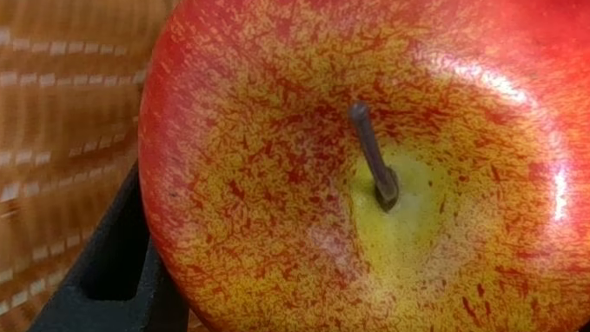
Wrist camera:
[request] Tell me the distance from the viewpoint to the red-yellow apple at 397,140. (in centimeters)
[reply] 6.9cm.
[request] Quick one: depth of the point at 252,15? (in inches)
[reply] 2.6in.
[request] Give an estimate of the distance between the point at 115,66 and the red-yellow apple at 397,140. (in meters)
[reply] 0.102m.
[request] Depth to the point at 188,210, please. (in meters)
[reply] 0.074m.
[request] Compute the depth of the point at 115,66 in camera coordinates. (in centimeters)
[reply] 14.8cm.
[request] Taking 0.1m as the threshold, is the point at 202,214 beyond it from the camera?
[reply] No.
